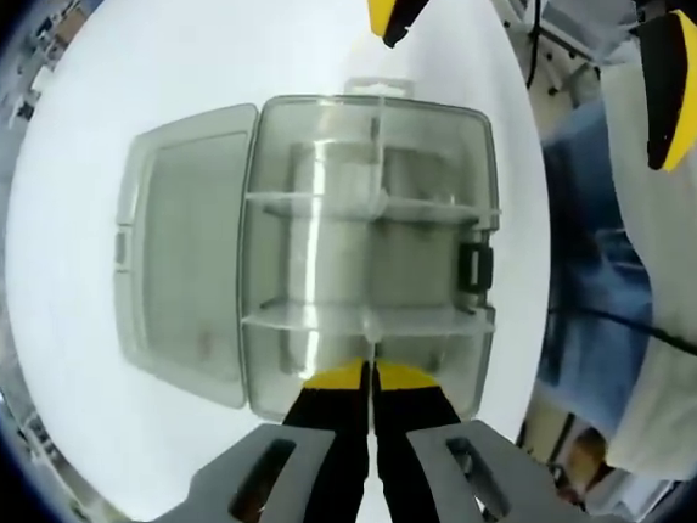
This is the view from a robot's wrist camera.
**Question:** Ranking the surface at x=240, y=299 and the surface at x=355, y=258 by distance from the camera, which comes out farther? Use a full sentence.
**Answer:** Seen from the camera, of the surface at x=240, y=299 and the surface at x=355, y=258 the further one is the surface at x=355, y=258.

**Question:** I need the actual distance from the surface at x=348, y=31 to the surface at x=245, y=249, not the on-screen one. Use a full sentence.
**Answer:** The distance of the surface at x=348, y=31 from the surface at x=245, y=249 is about 0.192 metres.

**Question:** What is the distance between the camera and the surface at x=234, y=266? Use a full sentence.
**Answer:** Along the camera's viewing axis, the surface at x=234, y=266 is 0.137 metres out.

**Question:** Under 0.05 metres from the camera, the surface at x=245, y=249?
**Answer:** No.

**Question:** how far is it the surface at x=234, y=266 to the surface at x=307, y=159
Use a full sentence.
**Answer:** distance from the surface at x=234, y=266 to the surface at x=307, y=159 is roughly 0.078 metres

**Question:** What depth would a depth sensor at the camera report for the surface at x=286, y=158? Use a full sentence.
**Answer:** The estimated depth of the surface at x=286, y=158 from the camera is 0.143 metres.

